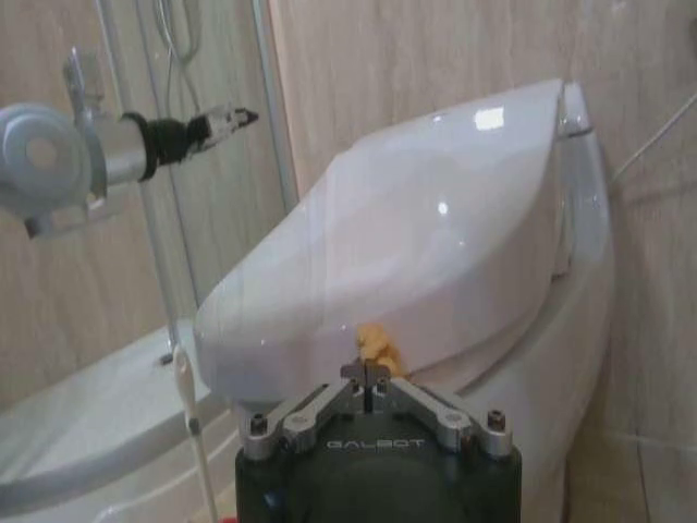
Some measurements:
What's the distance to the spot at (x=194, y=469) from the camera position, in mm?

779

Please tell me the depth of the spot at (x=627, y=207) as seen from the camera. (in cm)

68.3

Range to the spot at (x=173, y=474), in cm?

76.2

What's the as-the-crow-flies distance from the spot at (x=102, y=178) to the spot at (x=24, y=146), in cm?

7.2

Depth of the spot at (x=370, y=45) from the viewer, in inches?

36.8

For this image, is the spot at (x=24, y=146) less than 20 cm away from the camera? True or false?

false

